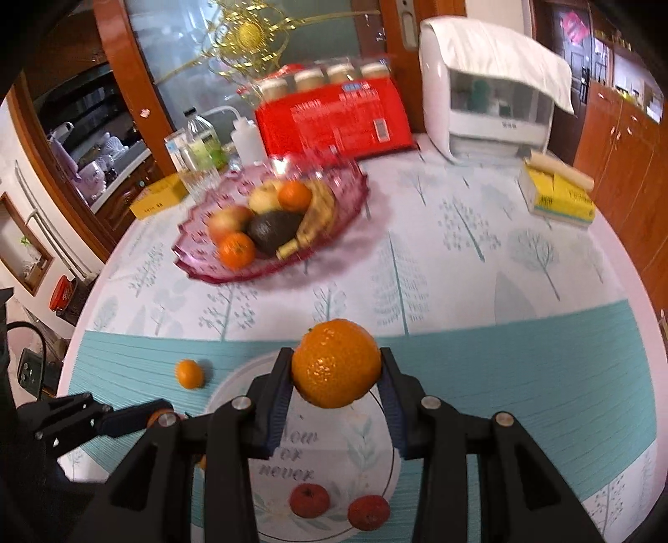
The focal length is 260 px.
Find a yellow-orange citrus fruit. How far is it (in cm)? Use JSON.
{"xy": [337, 359], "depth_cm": 9.5}
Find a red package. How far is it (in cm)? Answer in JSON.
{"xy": [353, 119], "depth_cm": 39.2}
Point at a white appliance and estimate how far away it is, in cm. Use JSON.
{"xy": [497, 119], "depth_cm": 30.4}
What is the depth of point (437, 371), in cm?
22.0
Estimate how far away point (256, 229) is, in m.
0.309
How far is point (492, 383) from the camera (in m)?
0.199
